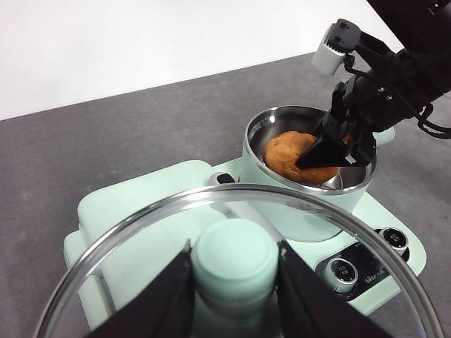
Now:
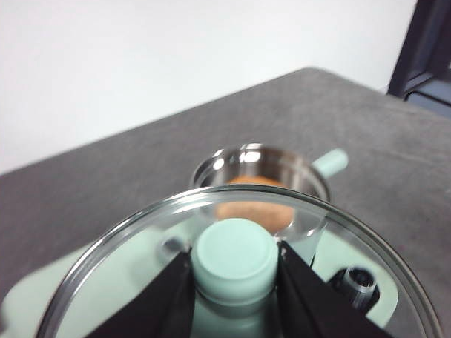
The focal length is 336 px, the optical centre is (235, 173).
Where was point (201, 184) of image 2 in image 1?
[254, 133]
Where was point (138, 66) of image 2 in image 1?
[199, 19]
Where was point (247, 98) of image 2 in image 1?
[297, 66]
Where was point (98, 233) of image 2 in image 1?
[151, 169]
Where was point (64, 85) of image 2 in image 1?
[131, 29]
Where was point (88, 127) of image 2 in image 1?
[146, 73]
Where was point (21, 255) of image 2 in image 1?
[83, 178]
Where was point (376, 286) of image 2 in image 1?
[406, 250]
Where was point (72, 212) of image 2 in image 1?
[127, 148]
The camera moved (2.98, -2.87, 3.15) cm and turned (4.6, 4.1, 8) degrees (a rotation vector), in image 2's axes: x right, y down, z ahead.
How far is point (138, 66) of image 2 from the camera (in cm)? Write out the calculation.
Match in image 1: (199, 19)
Lens distortion: small
Corrected for the turn = (199, 19) rotated by (-4.6, -4.1, -8) degrees = (157, 57)
Shift in x = 157 - 138 = 19 px
Pixels from centre = 157 - 235 = -78 px
Depth = (focal length * move right - pixels from centre * move ahead) / shift = (336 * 2.98 - (-78) * 3.15) / 19 = (1001.28 - (-245.7)) / 19 = 1246.98 / 19 = 65.6 cm
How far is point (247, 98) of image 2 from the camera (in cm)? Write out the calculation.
Match in image 1: (297, 66)
Lens distortion: small
Corrected for the turn = (297, 66) rotated by (-4.6, -4.1, -8) degrees = (258, 90)
Shift in x = 258 - 247 = 11 px
Pixels from centre = 258 - 235 = 23 px
Depth = (focal length * move right - pixels from centre * move ahead) / shift = (336 * 2.98 - 23 * 3.15) / 11 = (1001.28 - 72.45) / 11 = 928.83 / 11 = 84.4 cm
